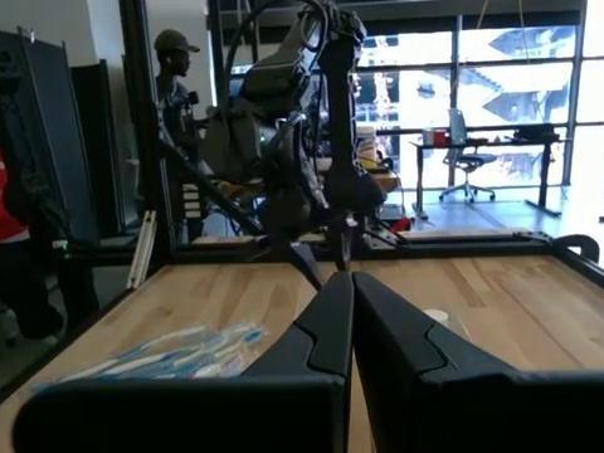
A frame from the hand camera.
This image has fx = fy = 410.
Who is nearer to the camera, the surface at [506, 167] or the surface at [152, 344]? Reply in plain English.

Closer: the surface at [152, 344]

Who is nearer to the camera, the surface at [167, 308] or the surface at [575, 198]? Reply in plain English.

Closer: the surface at [167, 308]

Who is nearer to the camera, the surface at [1, 283] or the surface at [257, 389]? Reply in plain English.

Closer: the surface at [257, 389]

Looking at this photo, what's the depth of the surface at [576, 159]? Use feet. A rough figure will do. Reply in plain English.

Looks like 14 ft.

